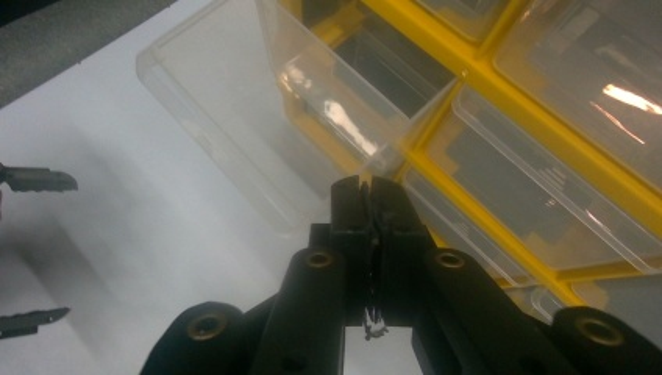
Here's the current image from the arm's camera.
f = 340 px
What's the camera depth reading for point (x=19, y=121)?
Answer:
359 mm
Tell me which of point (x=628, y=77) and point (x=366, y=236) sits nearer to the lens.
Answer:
point (x=366, y=236)
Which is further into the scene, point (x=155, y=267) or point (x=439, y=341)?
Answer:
point (x=155, y=267)
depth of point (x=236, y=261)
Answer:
325 mm
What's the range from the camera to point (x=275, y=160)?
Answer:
360 mm
